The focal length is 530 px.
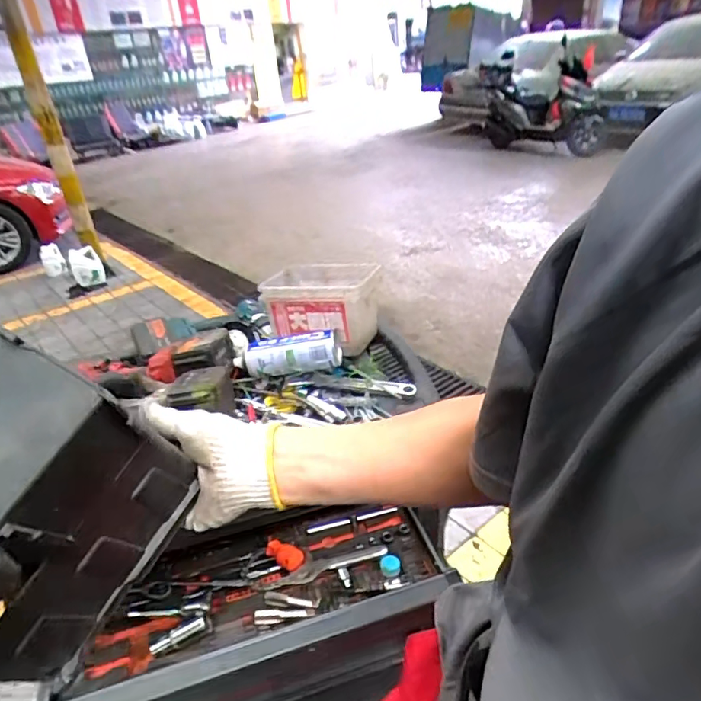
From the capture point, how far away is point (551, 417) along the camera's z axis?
29.5cm

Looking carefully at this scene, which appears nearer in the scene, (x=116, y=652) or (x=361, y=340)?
(x=116, y=652)

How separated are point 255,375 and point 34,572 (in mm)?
592

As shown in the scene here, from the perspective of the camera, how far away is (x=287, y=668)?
0.691m

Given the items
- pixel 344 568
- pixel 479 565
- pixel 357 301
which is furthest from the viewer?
pixel 479 565

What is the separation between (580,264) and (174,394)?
601 mm

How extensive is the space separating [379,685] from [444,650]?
2.161 feet

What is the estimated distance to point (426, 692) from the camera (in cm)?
55.4

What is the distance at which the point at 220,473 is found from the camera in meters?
0.453

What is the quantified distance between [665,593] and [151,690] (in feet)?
2.062

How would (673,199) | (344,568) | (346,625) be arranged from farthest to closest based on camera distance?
(344,568) → (346,625) → (673,199)

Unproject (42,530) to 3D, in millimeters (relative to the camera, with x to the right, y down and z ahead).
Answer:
(-191, 112, 325)

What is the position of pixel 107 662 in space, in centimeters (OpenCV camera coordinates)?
(-32.7, 41.9, 70.5)

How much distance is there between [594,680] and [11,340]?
0.423 meters

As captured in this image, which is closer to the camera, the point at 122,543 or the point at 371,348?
the point at 122,543

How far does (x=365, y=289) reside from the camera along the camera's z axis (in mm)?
924

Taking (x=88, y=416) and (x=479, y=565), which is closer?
(x=88, y=416)

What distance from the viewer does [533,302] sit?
302 mm

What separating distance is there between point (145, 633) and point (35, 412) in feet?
1.829

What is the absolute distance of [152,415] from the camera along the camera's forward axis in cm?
49.3

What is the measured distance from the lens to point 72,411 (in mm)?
323

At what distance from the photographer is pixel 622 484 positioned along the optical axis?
0.256 meters

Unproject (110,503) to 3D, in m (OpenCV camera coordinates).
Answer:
(-0.173, 0.110, 0.379)
